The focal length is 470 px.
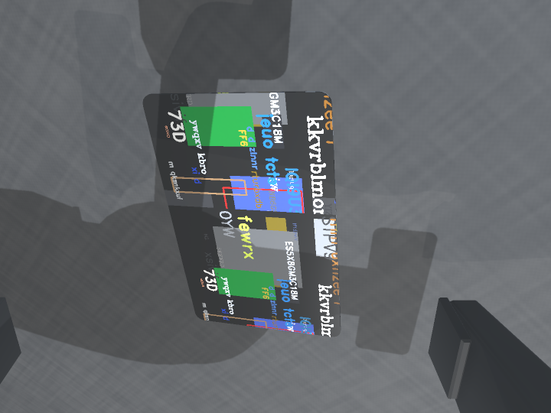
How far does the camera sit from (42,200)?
0.543 feet

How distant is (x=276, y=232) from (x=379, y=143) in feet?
0.140

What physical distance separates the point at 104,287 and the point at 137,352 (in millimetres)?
36

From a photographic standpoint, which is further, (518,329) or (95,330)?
(95,330)

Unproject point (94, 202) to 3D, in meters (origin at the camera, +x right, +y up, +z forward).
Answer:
(-0.061, 0.001, 0.159)

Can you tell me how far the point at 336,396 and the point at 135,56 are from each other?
0.138m

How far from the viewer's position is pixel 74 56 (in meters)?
0.132

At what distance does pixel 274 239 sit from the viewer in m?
0.146

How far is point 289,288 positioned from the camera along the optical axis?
0.155 metres

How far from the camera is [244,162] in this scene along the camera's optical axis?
0.134 m

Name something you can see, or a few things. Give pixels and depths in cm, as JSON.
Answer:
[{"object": "card", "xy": [252, 204], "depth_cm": 14.1}]

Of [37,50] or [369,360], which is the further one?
[369,360]

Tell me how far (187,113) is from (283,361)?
0.326 feet

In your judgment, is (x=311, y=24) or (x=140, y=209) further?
(x=140, y=209)

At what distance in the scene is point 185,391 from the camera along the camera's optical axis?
0.667 ft

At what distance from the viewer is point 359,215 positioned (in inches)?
5.28

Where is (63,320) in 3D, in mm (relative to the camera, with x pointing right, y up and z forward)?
(-90, -48, 200)

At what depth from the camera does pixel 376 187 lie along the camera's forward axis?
12.8 centimetres
